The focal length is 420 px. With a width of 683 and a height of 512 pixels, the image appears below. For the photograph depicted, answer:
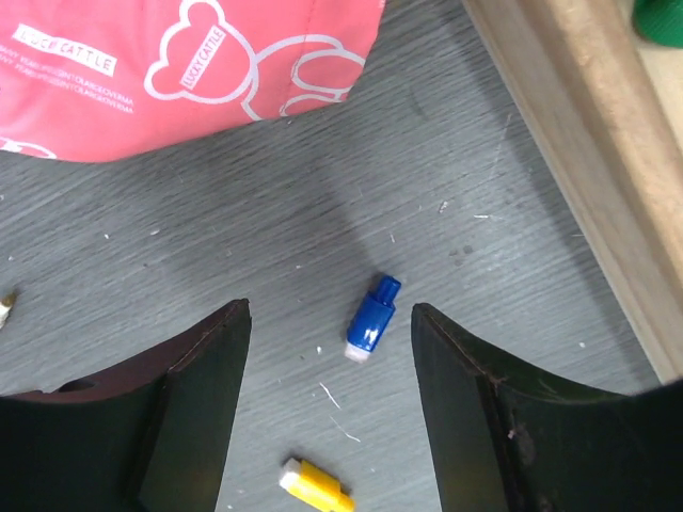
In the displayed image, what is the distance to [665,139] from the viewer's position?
12.3cm

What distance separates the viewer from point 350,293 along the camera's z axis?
0.623 ft

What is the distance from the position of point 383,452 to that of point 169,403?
160 mm

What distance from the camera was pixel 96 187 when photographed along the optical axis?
0.582 ft

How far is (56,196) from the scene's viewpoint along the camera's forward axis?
0.585ft

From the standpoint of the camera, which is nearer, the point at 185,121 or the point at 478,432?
the point at 478,432

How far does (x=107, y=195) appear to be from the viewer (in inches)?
7.02

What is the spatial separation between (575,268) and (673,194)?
0.210ft

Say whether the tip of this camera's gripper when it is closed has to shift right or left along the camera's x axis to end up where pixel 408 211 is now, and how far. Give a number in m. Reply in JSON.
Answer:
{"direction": "right", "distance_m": 0.033}

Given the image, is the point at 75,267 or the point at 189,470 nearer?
the point at 189,470

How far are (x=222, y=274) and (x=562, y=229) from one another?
15.2 cm

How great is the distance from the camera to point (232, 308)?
0.134 m

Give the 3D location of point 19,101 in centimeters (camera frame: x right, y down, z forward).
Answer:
(-9.9, -5.0, 13.0)

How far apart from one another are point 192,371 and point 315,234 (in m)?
0.101

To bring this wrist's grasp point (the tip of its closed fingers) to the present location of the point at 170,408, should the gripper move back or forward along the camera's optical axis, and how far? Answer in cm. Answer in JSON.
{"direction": "back", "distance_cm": 7.0}

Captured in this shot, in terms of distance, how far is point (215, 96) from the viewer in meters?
0.130

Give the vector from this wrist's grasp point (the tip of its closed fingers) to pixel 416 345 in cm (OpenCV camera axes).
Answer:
(3.0, 1.1, -0.7)

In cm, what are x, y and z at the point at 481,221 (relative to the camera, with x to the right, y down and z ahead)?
(6.3, -1.7, 18.2)

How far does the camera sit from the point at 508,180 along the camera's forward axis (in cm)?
17.7

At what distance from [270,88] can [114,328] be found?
134mm

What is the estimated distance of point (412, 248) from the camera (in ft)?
0.606

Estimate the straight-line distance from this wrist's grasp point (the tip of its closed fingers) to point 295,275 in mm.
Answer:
43

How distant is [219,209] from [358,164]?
0.062 metres

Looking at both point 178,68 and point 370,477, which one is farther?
point 370,477

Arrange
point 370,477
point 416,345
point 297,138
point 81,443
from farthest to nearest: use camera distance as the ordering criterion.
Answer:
point 370,477
point 297,138
point 416,345
point 81,443

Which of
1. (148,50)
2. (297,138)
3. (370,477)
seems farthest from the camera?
(370,477)

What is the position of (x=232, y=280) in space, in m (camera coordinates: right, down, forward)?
(-0.046, 0.009, 0.188)
